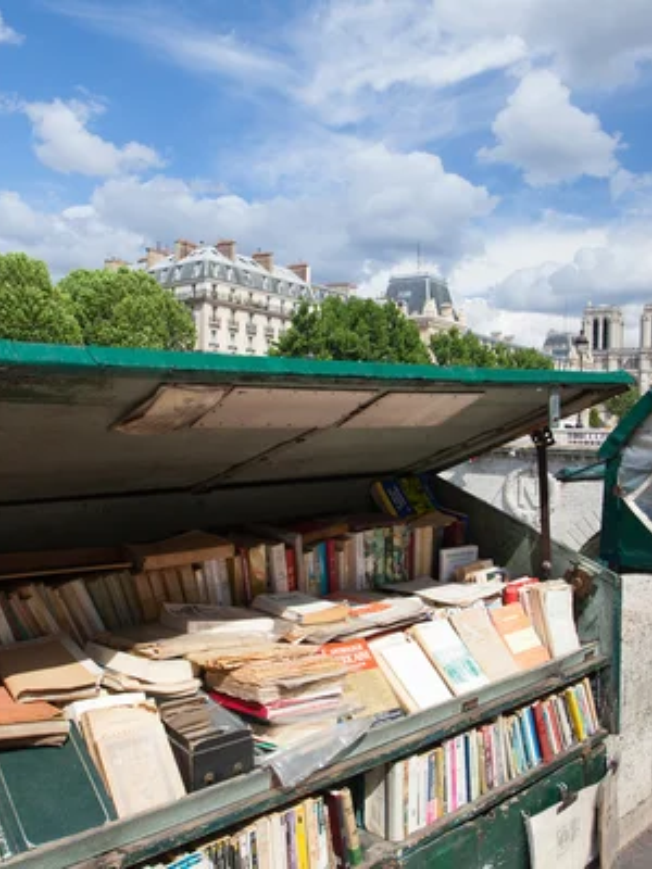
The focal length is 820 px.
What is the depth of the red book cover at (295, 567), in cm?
411.3
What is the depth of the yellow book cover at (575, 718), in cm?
421.5
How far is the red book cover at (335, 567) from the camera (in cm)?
428.1
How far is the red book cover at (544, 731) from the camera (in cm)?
402.0
